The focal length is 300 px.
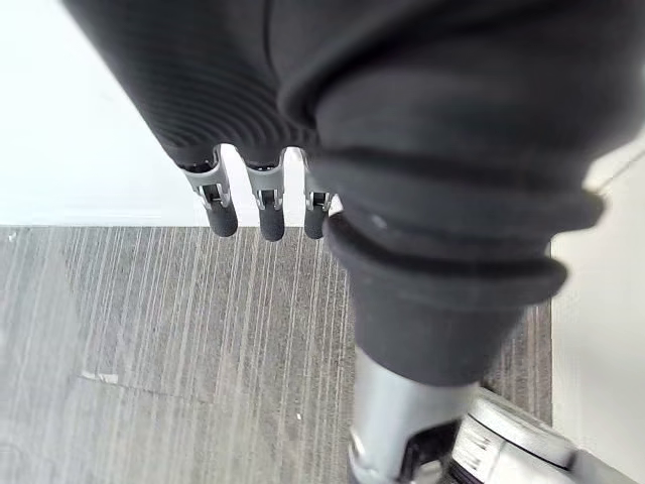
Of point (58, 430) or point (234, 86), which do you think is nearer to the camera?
point (234, 86)

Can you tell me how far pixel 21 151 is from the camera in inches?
19.50

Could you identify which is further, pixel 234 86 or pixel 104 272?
pixel 104 272

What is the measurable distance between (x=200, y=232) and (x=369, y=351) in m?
0.633

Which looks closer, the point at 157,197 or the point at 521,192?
the point at 521,192

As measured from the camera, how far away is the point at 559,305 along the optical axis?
1.746ft

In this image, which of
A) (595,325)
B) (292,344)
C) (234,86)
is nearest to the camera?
(234,86)

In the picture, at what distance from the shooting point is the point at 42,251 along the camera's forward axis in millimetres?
740

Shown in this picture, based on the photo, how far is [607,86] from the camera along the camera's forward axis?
5.5cm

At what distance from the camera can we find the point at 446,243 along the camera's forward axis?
67 mm

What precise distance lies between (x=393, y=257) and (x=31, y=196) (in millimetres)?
868

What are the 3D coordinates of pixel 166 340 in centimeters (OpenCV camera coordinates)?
(-34.0, 18.5, 63.2)

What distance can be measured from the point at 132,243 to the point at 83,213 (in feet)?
0.429

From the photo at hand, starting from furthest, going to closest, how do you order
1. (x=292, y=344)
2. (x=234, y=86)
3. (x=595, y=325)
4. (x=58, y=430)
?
(x=58, y=430) → (x=292, y=344) → (x=595, y=325) → (x=234, y=86)

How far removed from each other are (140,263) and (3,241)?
44.0cm

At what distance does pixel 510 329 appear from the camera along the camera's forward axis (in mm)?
76

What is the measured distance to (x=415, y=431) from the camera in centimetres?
8.8

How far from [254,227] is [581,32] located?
60.1cm

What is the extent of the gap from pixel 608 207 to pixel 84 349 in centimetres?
99.2

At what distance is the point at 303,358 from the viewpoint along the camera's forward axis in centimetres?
56.2

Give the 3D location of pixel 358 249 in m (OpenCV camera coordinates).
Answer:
(0.006, 0.000, 0.073)

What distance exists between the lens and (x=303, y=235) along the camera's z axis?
591mm

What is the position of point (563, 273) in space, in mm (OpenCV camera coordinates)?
(53, 5, 70)
